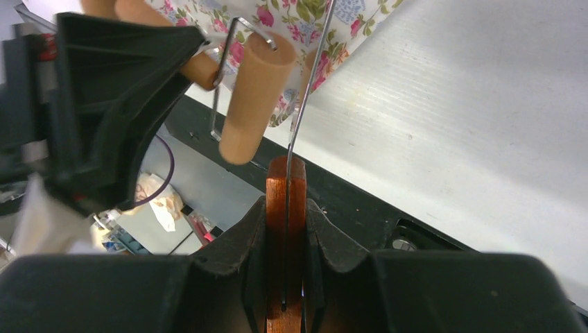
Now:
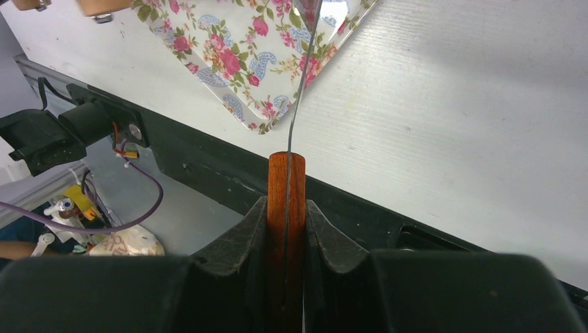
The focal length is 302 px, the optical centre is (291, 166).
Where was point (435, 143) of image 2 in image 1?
[436, 153]
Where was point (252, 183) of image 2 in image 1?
[256, 159]
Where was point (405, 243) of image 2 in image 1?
[401, 235]
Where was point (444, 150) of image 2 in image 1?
[444, 161]
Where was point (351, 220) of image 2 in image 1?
[351, 205]
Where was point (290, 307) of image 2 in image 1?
moved
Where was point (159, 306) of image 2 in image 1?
on the gripper
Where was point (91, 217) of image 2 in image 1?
hidden
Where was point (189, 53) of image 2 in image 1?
hidden
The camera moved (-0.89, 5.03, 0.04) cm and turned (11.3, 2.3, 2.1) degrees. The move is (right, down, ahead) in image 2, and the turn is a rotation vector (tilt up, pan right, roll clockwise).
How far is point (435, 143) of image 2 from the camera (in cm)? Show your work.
Same point in image 1: (436, 153)
Lens distortion: small
With the camera's turn undone = (436, 153) rotated by (-11.3, -2.3, -2.1) degrees = (423, 208)
Disparity in y = 208 − 143 = 65 px
Pixels from centre = 208 − 166 = 42 px
Depth = (focal length × move down − pixels from centre × move ahead) / disparity = (302 × 5.03 − 42 × 0.04) / 65 = (1519.06 − 1.68) / 65 = 1517.38 / 65 = 23.3 cm
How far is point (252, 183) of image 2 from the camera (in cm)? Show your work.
Same point in image 1: (256, 159)
Lens distortion: small
With the camera's turn undone = (256, 159) rotated by (-11.3, -2.3, -2.1) degrees = (244, 221)
Disparity in y = 221 − 183 = 38 px
Pixels from centre = 221 − 166 = 55 px
Depth = (focal length × move down − pixels from centre × move ahead) / disparity = (302 × 5.03 − 55 × 0.04) / 38 = (1519.06 − 2.2) / 38 = 1516.86 / 38 = 39.9 cm
